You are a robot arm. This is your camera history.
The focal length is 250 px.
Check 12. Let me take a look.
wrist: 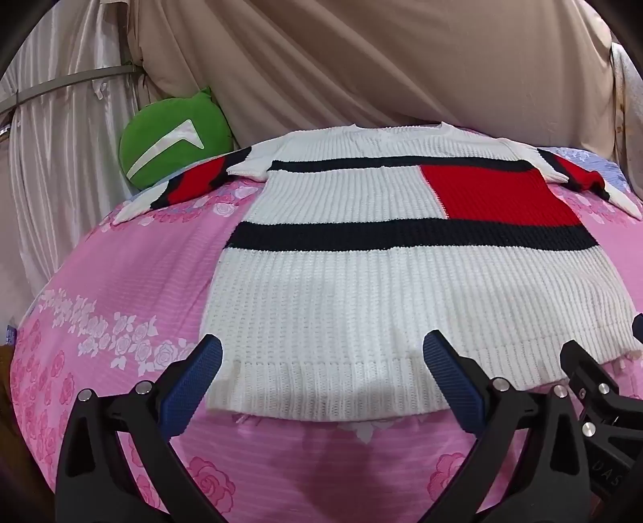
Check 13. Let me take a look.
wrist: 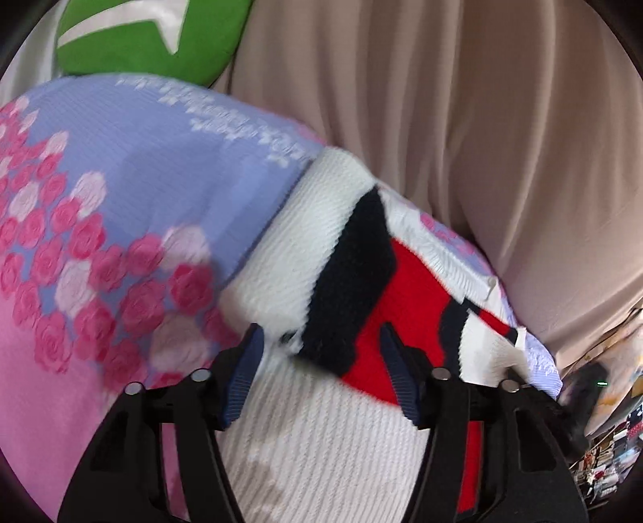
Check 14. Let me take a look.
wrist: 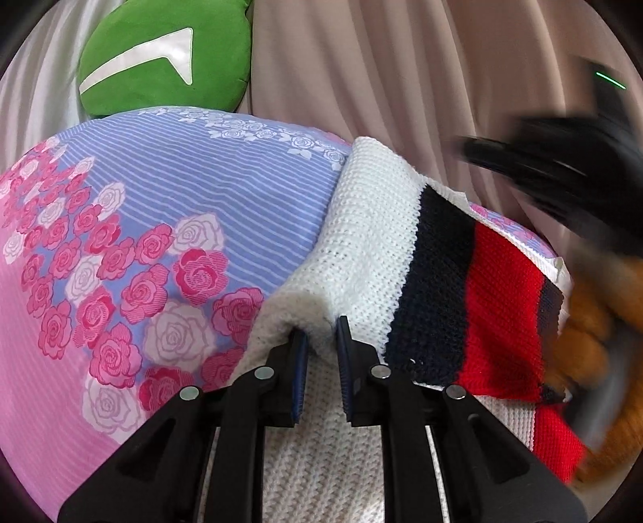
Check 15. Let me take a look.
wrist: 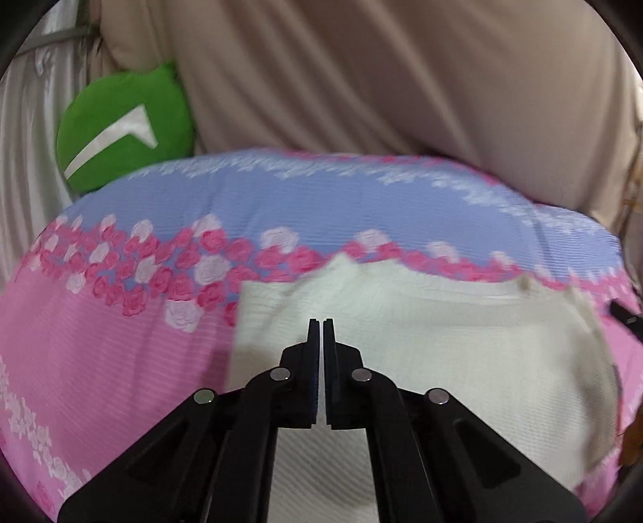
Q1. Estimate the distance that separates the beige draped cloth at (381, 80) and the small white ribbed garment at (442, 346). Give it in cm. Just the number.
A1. 40.8

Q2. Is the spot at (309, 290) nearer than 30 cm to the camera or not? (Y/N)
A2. Y

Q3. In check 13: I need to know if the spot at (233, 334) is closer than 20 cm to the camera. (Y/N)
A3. Y

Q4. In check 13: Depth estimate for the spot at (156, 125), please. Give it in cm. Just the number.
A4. 14.5

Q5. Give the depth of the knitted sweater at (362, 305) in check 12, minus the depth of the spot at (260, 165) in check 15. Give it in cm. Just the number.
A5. -16.0

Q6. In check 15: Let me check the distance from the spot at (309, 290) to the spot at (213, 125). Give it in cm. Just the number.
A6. 43.1

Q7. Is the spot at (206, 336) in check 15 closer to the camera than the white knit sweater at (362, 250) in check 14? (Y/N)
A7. N

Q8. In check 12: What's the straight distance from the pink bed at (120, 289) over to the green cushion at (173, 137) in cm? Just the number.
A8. 49.1

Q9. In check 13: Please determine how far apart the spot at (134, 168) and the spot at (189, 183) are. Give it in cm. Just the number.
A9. 4.6

